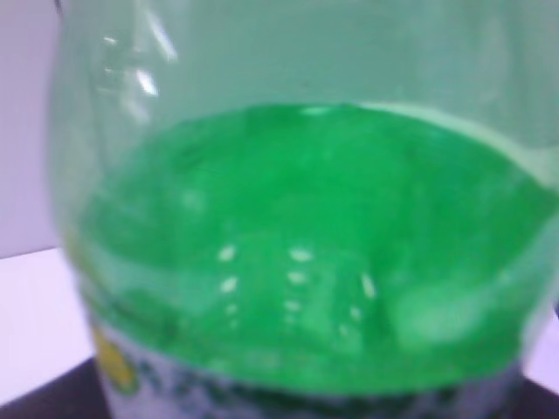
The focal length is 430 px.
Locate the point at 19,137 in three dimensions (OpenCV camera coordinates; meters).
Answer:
(-0.154, -0.035, 0.253)

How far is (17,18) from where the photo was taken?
0.225 m

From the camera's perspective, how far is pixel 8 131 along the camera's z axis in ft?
0.815

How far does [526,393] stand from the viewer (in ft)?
0.224

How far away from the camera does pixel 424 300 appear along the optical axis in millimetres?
231

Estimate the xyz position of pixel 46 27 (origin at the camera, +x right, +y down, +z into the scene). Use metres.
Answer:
(-0.128, -0.093, 0.236)

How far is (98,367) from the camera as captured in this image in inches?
2.97

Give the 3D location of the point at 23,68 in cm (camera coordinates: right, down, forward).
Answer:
(-14.3, -7.1, 23.8)

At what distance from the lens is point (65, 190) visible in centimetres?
26.9

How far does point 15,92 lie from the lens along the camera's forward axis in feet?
0.791

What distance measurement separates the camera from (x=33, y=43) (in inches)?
9.25

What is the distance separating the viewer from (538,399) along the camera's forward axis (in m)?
0.066
